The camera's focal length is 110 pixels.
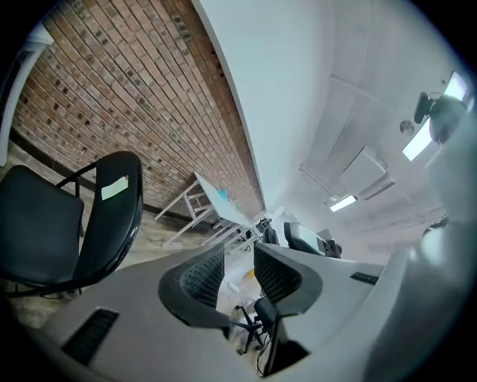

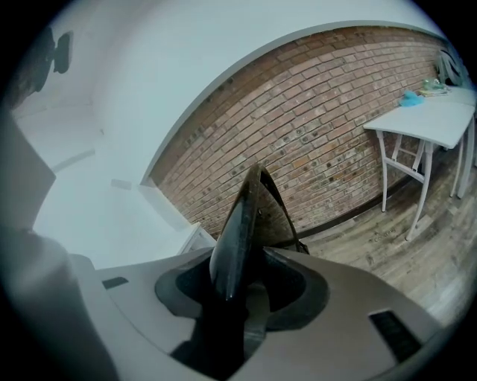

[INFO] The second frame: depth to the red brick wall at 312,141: 60 centimetres
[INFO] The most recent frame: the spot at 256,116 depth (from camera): 61 centimetres
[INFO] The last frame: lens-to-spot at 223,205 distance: 100 centimetres
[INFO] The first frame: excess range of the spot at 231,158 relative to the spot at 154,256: 56 centimetres
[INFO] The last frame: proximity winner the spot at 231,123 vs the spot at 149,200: the spot at 231,123
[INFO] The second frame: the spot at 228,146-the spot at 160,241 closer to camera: the spot at 228,146
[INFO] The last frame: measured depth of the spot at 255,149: 71 centimetres
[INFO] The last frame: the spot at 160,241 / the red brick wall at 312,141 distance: 153 centimetres
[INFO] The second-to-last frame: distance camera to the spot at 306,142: 196 centimetres
